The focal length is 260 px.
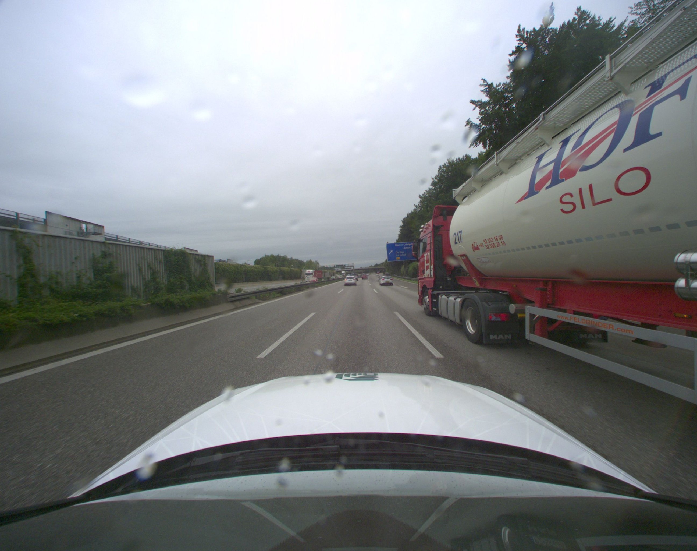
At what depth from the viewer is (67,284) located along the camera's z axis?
6.48 metres

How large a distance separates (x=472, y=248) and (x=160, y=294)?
927 centimetres

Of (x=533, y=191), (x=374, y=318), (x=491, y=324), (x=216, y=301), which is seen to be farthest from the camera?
(x=216, y=301)

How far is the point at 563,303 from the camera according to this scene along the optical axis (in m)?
3.85

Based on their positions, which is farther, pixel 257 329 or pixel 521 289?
pixel 257 329

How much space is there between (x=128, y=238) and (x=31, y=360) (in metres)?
86.2

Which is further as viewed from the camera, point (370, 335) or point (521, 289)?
point (370, 335)

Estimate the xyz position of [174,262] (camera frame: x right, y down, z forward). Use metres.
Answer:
(-6.98, -0.45, 10.20)

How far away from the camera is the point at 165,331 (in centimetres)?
748

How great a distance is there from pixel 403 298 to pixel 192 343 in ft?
42.0

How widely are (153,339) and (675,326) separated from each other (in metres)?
9.21

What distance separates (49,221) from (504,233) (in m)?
74.0

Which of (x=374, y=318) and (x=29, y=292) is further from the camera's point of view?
(x=374, y=318)

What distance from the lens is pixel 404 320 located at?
8.72m

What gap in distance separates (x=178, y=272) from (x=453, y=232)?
34.3 feet

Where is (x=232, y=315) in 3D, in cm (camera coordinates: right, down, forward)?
(-485, 165, 1044)

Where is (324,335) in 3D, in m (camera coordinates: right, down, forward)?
(-0.74, 1.55, 6.68)

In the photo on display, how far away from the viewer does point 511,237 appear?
4.39m

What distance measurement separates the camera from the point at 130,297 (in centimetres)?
808

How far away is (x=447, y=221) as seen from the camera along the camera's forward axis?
8.07 metres

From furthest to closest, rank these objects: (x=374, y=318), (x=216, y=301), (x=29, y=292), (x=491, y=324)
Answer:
(x=216, y=301) > (x=374, y=318) > (x=29, y=292) > (x=491, y=324)

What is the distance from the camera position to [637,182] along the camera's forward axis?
235 centimetres

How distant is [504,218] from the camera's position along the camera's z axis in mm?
4419
